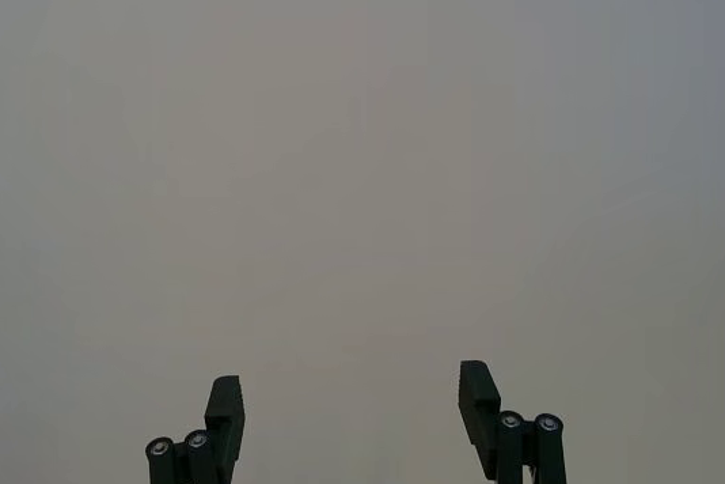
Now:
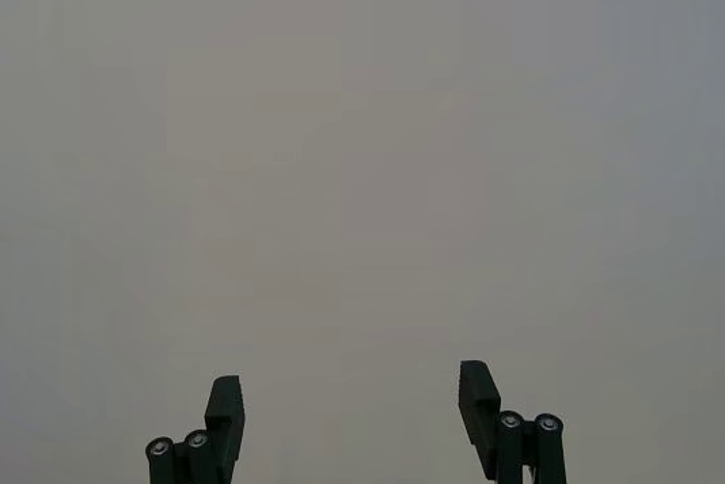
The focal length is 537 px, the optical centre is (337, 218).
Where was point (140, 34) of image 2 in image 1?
[16, 18]
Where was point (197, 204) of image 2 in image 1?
[91, 200]
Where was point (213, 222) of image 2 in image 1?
[110, 218]
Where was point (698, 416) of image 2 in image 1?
[593, 376]
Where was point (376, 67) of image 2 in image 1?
[274, 51]
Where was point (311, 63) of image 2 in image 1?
[206, 47]
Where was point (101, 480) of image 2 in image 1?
out of view
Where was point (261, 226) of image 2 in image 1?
[162, 219]
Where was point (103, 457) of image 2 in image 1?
[3, 476]
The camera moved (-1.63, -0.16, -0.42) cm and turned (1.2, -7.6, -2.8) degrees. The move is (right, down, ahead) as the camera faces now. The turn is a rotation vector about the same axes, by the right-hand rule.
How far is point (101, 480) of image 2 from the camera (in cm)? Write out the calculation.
Same point in image 1: out of view, so can't triangulate
Depth by eye ≈ 40.5 cm
